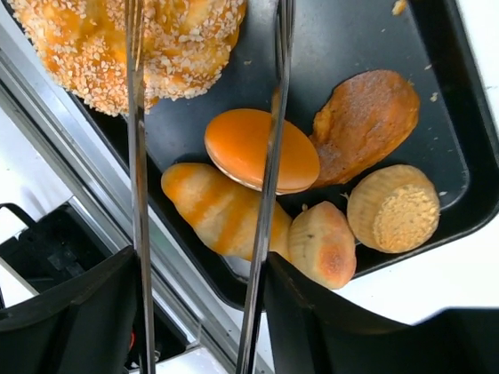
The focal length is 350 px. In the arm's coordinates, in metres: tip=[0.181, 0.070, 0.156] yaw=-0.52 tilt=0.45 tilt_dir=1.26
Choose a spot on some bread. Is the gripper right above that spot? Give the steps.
Bread: pixel (76, 35)
Where the gripper would land: (221, 176)
Offset right in the image ≈ -0.075 m
Offset up in the image ≈ 0.087 m
Image right, in the arm's axes = (cos(yaw), sin(yaw)) = (cos(-0.52), sin(-0.52)) = (0.868, -0.497)
Image up, in the arm's axes = (-sin(yaw), cos(yaw)) = (0.497, 0.868)
Move = offset right × image right + offset up × image up = -0.075 × (0.868, -0.497) + 0.087 × (0.497, 0.868) = (-0.022, 0.113) m
Target = tip + move = (0.181, 0.070) + (-0.022, 0.113) = (0.159, 0.183) m
Distance to move = √((-0.022)² + 0.113²) = 0.115 m
Lined up (within 0.02 m)? 0.115 ≥ 0.02, so no
